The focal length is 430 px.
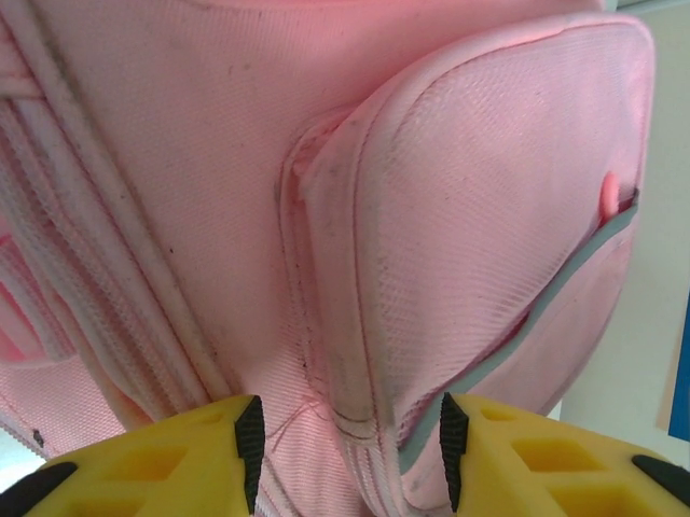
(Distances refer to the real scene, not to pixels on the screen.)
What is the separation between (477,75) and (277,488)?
0.119 metres

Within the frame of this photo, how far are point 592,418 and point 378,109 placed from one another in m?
0.741

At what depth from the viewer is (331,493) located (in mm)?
124

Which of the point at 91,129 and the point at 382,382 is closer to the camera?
the point at 91,129

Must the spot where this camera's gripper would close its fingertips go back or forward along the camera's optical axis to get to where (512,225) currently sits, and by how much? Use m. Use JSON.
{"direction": "forward", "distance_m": 0.045}

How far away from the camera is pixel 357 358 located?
9.4 cm

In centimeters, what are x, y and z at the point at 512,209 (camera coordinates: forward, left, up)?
(13.6, -5.4, 1.5)

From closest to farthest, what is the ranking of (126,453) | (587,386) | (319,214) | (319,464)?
(126,453) < (319,214) < (319,464) < (587,386)

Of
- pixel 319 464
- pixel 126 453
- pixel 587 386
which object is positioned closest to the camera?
pixel 126 453

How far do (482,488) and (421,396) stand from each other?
0.045 meters

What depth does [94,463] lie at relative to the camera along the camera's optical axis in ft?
0.207

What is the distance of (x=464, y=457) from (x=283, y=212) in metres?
0.062

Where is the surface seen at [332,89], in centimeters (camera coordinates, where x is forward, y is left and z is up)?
(10.0, 0.3, 3.9)

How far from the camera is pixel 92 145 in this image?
7.0 cm

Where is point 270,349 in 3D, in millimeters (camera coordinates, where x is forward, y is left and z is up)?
(101, 18, -22)

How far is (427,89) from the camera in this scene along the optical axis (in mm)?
93

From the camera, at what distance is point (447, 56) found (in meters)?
0.099

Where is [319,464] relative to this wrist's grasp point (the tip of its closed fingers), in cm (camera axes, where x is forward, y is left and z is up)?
(2.6, 0.9, -2.4)

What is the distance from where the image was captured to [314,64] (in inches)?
3.78

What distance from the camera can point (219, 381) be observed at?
0.091 m

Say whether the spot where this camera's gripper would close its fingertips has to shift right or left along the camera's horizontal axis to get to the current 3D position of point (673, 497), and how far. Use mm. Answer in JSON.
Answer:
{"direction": "right", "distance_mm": 40}

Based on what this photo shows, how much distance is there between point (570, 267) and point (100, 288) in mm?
177

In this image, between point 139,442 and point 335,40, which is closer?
point 139,442

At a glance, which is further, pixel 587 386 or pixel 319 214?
pixel 587 386

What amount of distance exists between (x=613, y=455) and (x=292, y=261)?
0.070m

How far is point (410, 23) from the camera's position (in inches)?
4.44

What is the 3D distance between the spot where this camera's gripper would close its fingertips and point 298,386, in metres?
0.021
